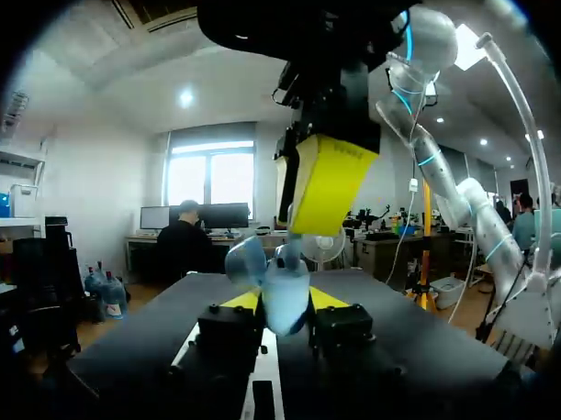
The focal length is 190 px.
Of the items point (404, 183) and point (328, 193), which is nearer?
point (328, 193)

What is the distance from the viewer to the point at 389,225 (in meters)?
2.58

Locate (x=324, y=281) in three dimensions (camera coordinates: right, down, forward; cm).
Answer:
(14.5, 23.5, 59.7)

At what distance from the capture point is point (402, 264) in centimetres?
147.5

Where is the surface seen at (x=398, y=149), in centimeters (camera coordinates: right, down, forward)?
(202.0, -105.8, 278.1)

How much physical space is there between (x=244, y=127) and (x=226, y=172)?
2.575 feet

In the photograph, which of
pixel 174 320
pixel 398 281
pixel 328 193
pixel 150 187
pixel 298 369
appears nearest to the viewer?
pixel 328 193

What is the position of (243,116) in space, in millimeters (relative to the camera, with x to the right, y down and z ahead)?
(-569, -1439, 2702)

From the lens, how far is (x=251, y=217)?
279.7cm

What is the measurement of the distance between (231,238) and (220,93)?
1873 millimetres

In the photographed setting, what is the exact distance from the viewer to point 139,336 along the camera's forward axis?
0.23 metres

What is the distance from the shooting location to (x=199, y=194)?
9.547 feet

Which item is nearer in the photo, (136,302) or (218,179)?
(136,302)

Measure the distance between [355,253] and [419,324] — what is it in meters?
1.62

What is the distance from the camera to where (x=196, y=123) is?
2705mm

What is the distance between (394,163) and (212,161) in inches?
118.60

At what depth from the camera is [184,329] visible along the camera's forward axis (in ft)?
0.95

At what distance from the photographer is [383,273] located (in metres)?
1.40

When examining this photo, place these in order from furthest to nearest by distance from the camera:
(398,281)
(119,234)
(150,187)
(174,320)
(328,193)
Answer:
(150,187) > (119,234) > (398,281) > (174,320) > (328,193)

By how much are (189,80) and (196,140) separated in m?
1.25

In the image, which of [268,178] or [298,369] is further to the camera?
[268,178]

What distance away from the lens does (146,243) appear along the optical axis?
240.0 cm

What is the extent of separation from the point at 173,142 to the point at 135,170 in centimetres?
86.4
